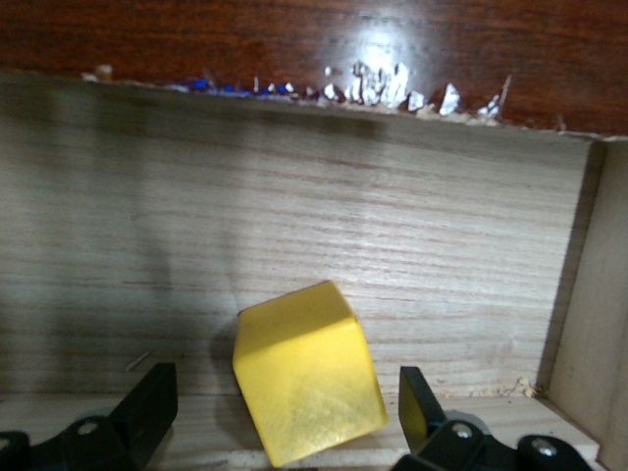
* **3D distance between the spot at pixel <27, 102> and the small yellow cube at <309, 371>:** 0.16 m
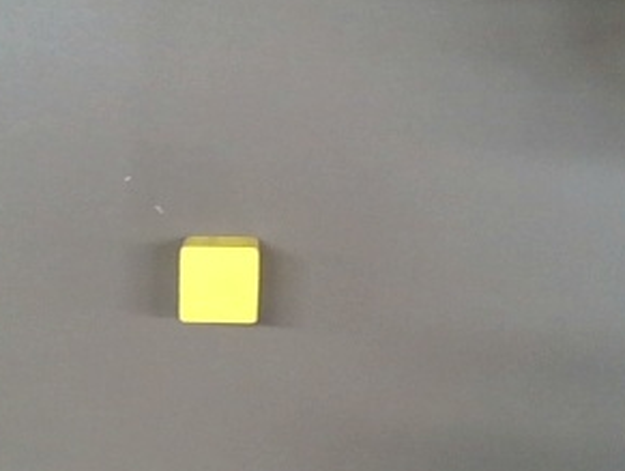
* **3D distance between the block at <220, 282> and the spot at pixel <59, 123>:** 0.16 m
